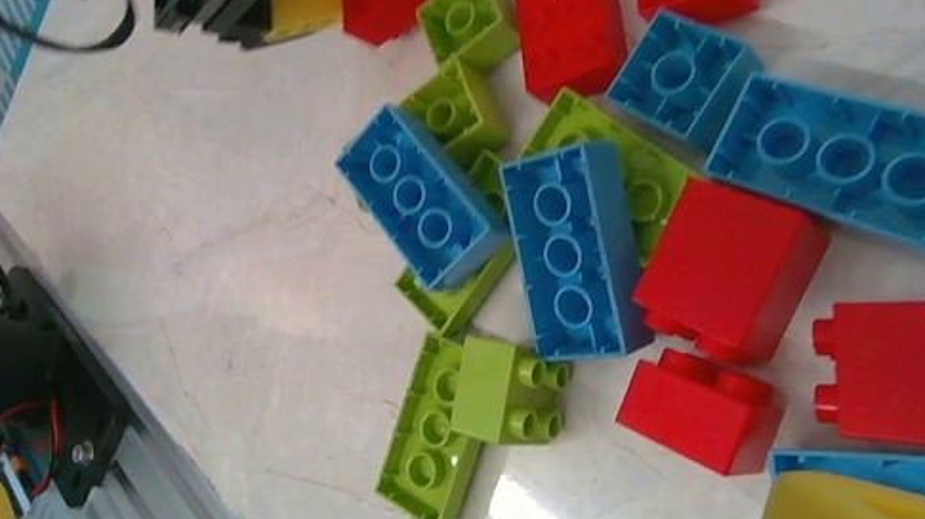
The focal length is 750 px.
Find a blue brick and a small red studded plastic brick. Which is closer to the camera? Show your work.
Blue brick: pixel (567, 203), depth ≈ 22.5 cm
Small red studded plastic brick: pixel (571, 29), depth ≈ 25.7 cm
Compare the depths: 22.5 < 25.7
Closer to the camera: blue brick
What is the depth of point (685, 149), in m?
0.24
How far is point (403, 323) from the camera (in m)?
0.30
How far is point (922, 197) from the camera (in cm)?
18.6
